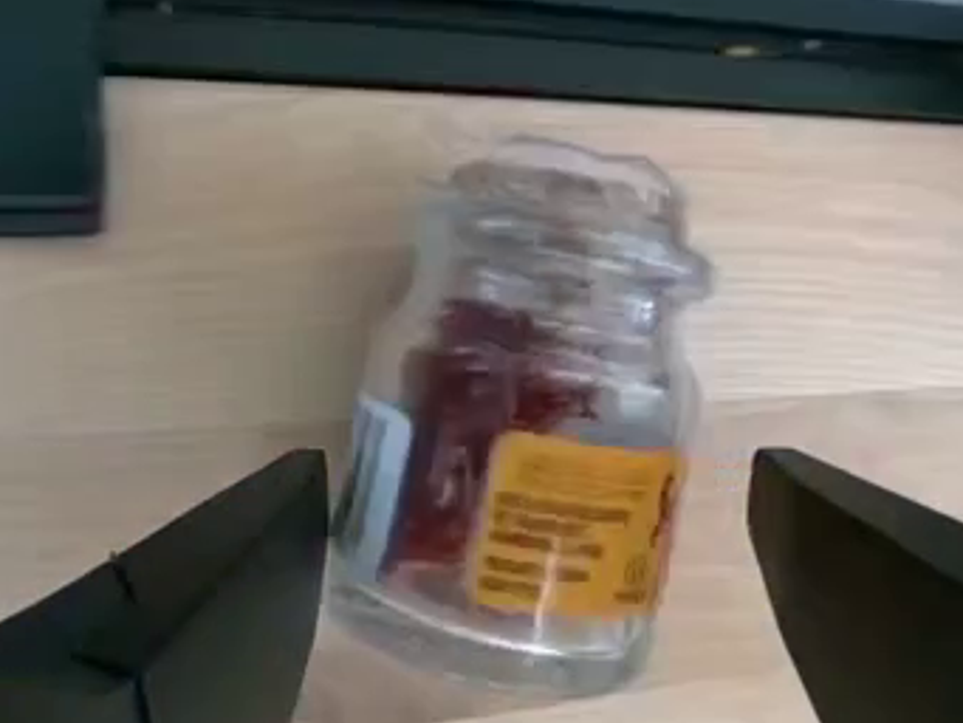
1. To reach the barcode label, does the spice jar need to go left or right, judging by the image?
left
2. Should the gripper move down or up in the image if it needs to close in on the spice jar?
up
